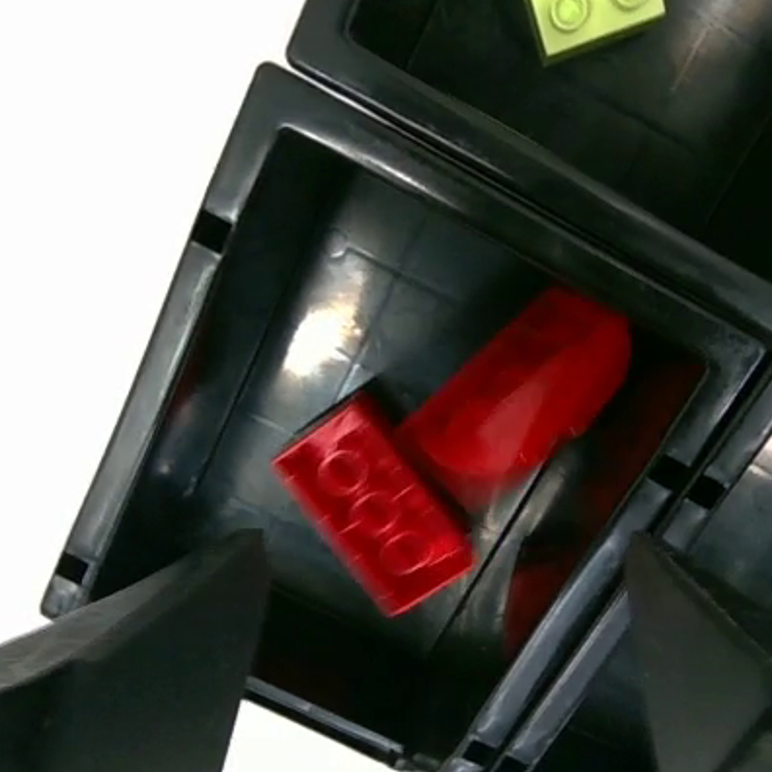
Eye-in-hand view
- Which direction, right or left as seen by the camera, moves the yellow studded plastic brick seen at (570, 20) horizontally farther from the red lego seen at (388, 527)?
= right
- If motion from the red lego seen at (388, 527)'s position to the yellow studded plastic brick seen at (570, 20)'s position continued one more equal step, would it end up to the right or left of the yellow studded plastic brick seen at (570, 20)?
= right
